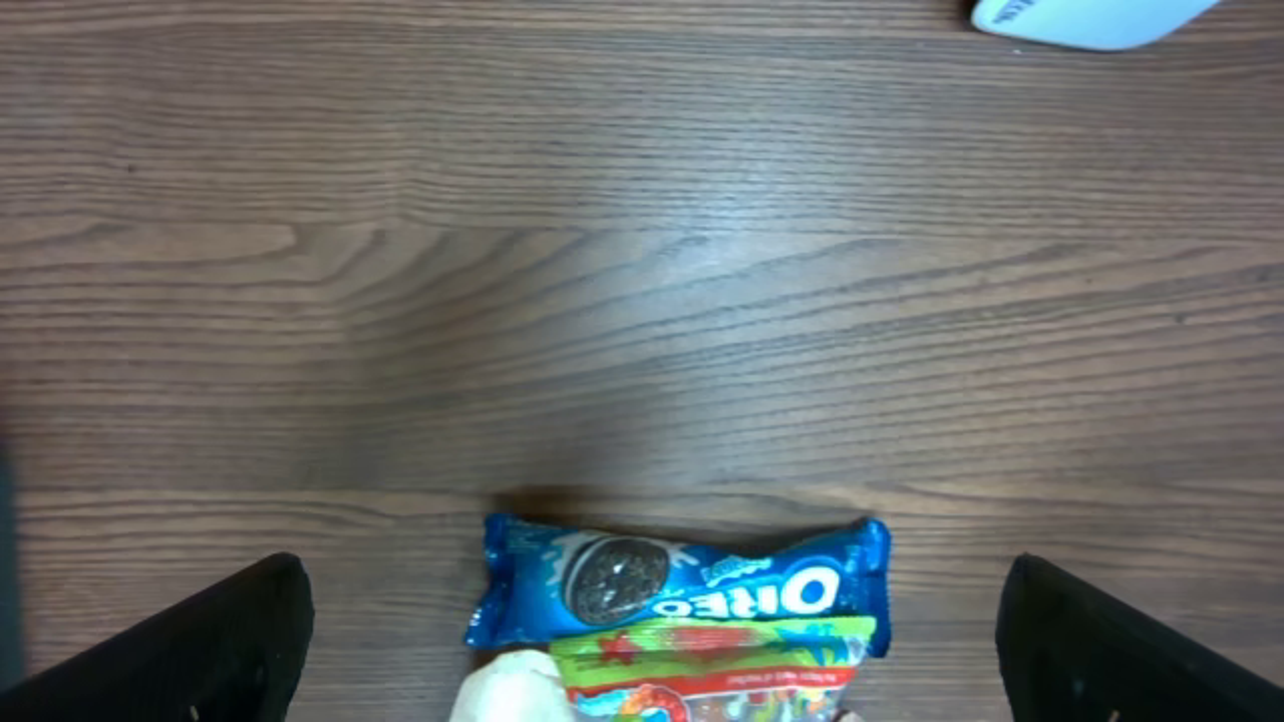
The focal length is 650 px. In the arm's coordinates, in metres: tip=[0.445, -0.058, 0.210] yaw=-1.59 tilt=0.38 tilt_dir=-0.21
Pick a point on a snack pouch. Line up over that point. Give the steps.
Snack pouch: at (582, 582)
Spot straight below the gripper: (607, 396)
Offset right in the image ≈ -0.011 m
Offset up in the image ≈ -0.077 m
Image right, in the arm's axes = (cos(yaw), sin(yaw)) = (cos(-1.59), sin(-1.59)) = (-0.019, -1.000)
Image up, in the arm's axes = (-sin(yaw), cos(yaw)) = (1.000, -0.019)
Move = offset right * image right + offset up * image up = -0.011 * (-0.019, -1.000) + (-0.077) * (1.000, -0.019) = (-0.077, 0.012) m
Goal = tip + move = (0.445, -0.058) + (-0.077, 0.012) = (0.368, -0.046) m
Length of the move = sqrt((-0.077)^2 + 0.012^2) = 0.078 m
Lined up already (within 0.02 m)? 0.078 >= 0.02, so no
